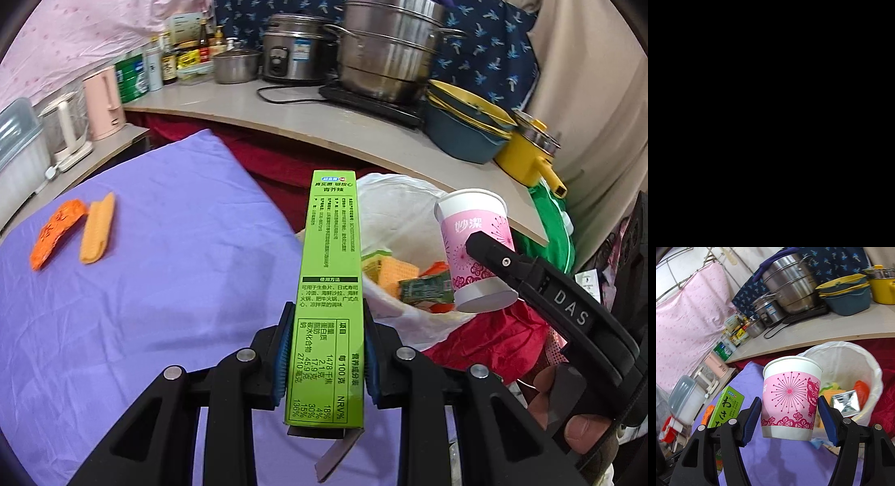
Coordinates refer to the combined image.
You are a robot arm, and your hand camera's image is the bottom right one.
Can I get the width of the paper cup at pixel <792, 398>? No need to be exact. 6 cm
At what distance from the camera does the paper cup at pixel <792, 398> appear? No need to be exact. 10 cm
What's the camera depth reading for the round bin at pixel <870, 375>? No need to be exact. 22 cm
